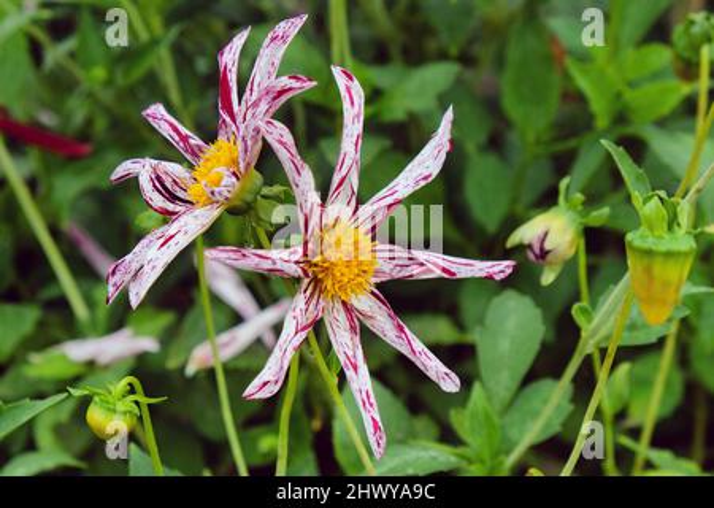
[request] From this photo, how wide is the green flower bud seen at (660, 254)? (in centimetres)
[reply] About 1.7 centimetres.
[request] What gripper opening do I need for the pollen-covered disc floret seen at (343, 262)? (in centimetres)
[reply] About 2.1 centimetres.
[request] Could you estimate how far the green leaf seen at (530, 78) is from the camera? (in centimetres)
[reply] About 71.3 centimetres.
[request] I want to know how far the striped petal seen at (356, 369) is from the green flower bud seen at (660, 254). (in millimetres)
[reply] About 85 millimetres.
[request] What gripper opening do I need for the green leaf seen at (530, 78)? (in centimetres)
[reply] About 2.2 centimetres.
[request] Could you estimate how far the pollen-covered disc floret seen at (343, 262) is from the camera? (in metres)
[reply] About 0.485 metres.
